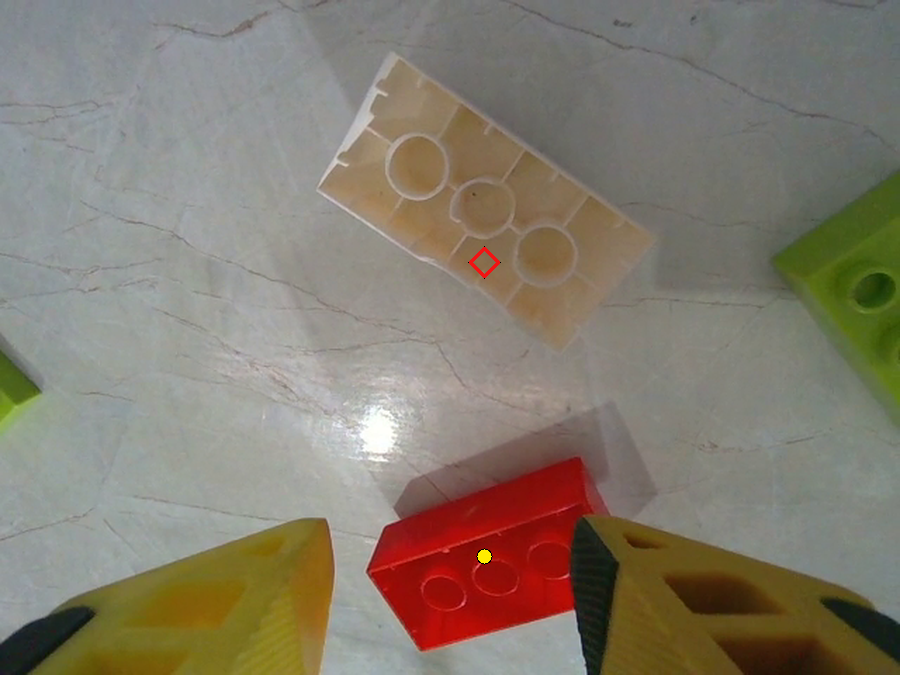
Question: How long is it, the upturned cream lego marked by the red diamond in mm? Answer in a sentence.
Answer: The true length of the upturned cream lego marked by the red diamond, not its pixel size, is 63 millimetres.

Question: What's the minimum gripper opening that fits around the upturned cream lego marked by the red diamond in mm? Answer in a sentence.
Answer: Side to side, the width of the upturned cream lego marked by the red diamond is about 31 millimetres.

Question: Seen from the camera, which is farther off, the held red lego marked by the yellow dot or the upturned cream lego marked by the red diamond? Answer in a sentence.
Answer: Of the held red lego marked by the yellow dot and the upturned cream lego marked by the red diamond, the more remote from the camera is the held red lego.

